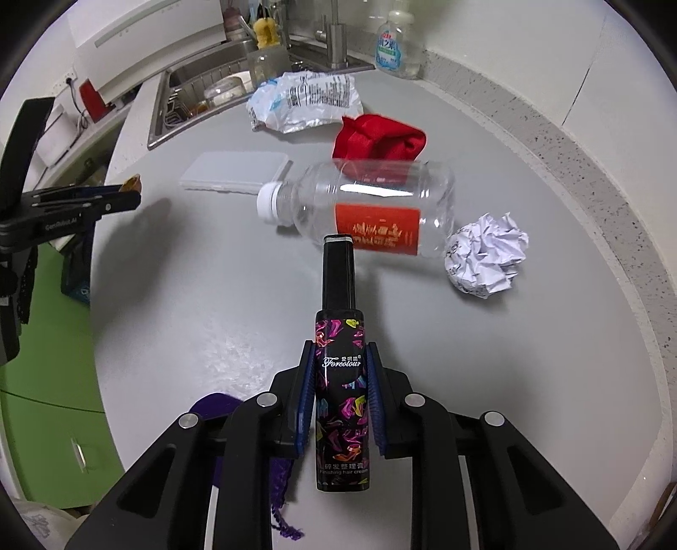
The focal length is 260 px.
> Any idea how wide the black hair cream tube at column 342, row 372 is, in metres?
0.021 m
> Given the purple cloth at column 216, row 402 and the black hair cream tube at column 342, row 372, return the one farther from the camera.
The purple cloth
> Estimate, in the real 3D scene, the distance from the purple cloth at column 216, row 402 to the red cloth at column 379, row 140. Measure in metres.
0.204 m
